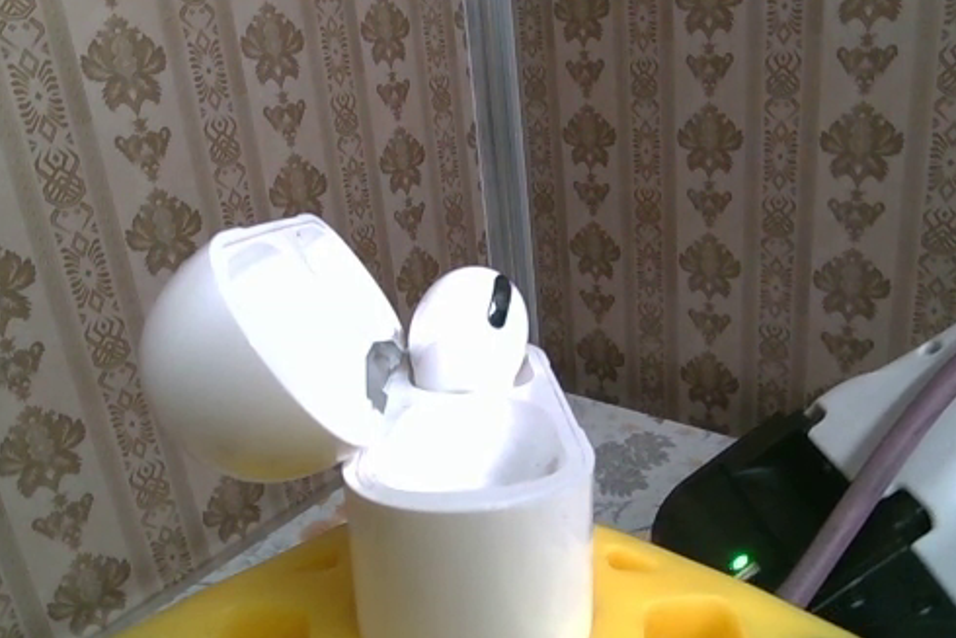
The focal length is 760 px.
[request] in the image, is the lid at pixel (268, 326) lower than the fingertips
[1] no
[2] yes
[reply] 1
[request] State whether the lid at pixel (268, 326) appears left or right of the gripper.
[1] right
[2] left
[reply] 2
